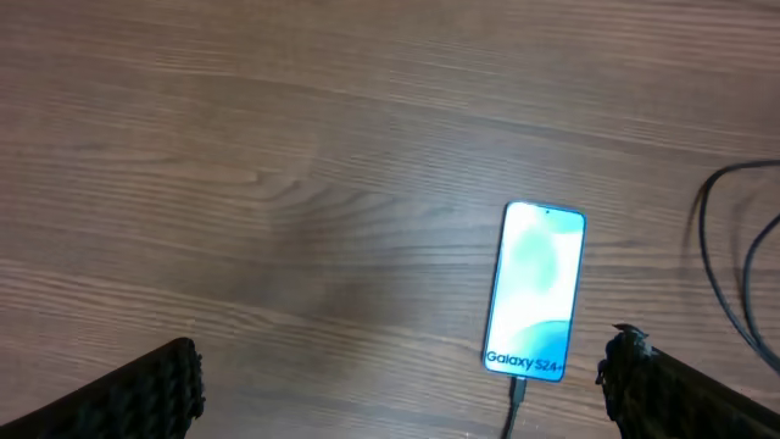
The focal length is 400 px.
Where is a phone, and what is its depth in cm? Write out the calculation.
Pixel: (542, 233)
Edges: (522, 375), (548, 207)
Apparent size = √((548 − 522)² + (375 − 207)²) = 170 px
Real size ≈ 15.6 cm
Distance from the camera = focal length × real size ÷ apparent size = 400 × 15.6 ÷ 170 = 36.7 cm
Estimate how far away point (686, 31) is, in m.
0.39
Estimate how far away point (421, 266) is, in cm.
37.0
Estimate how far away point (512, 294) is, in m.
0.36
